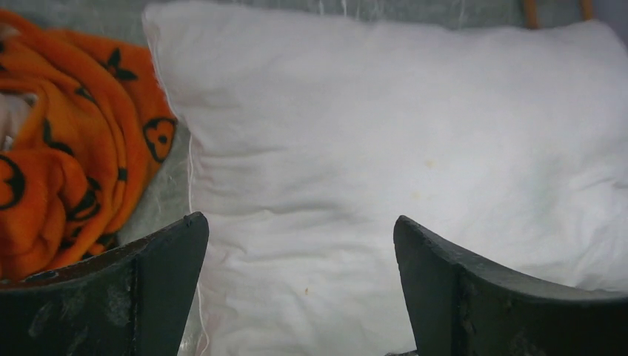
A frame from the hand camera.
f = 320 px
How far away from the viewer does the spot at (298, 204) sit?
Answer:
24.2 cm.
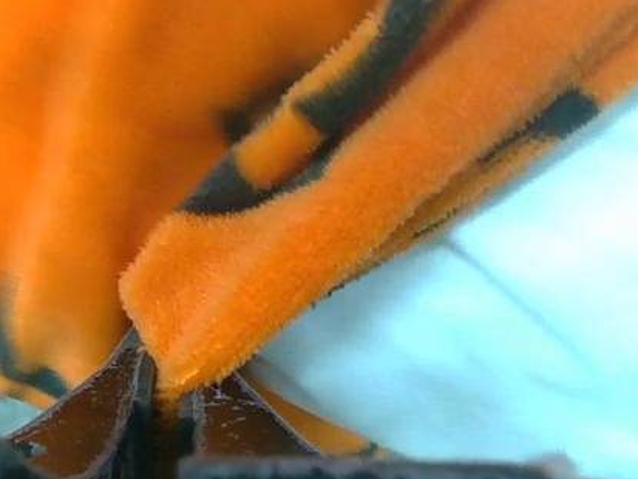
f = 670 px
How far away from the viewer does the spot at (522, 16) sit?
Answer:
11.5 cm.
